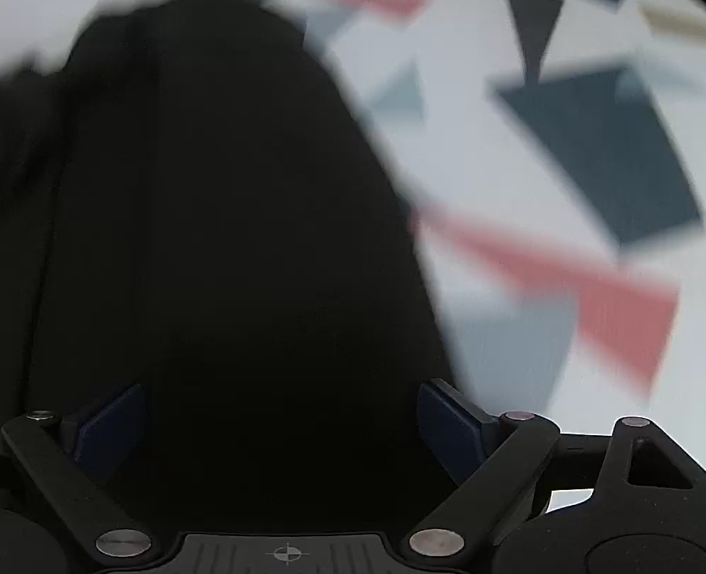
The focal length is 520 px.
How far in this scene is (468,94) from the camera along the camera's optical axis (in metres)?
0.246

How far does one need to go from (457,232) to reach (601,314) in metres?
0.062

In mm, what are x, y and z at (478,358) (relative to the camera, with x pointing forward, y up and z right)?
(172, -23, 41)

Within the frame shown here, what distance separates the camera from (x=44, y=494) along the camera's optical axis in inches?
2.40

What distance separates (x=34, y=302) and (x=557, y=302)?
0.645 feet

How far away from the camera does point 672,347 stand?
164mm

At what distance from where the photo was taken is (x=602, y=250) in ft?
0.624

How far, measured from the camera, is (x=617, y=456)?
0.257 feet

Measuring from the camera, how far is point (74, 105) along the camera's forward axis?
274mm

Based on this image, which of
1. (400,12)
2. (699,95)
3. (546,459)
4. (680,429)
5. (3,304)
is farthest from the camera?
(400,12)

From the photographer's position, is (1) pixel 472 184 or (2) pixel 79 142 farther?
(2) pixel 79 142

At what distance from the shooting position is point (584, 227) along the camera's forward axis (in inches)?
7.74

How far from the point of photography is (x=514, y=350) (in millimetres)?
172

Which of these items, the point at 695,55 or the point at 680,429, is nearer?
the point at 680,429

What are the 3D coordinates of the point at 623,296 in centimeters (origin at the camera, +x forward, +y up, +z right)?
(17.8, -0.4, 9.9)

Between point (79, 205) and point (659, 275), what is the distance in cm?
24.5

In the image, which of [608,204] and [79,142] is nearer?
[608,204]

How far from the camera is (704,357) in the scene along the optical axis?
0.529 feet

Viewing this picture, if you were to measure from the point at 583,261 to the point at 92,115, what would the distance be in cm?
26.0

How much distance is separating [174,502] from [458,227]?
0.138 meters

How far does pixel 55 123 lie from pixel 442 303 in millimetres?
231

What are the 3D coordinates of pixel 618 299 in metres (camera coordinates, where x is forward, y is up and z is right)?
(0.178, -0.005, 0.097)

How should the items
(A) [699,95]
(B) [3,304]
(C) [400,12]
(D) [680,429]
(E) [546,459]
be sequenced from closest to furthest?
(E) [546,459] < (D) [680,429] < (B) [3,304] < (A) [699,95] < (C) [400,12]
